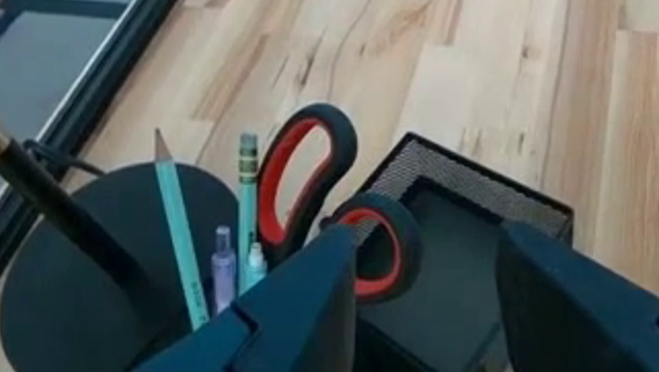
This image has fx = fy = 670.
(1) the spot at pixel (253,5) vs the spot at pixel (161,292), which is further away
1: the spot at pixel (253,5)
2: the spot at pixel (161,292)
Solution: 1
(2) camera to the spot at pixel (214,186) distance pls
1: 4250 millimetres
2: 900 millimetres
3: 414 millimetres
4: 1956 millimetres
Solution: 3
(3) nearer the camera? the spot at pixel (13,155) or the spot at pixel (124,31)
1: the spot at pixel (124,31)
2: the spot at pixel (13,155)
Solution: 2
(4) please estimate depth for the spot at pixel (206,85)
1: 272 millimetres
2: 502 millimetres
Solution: 2
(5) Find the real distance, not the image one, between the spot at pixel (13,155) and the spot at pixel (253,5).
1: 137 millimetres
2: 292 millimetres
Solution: 2
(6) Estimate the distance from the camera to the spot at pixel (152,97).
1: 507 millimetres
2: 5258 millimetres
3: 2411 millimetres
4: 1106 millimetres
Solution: 1
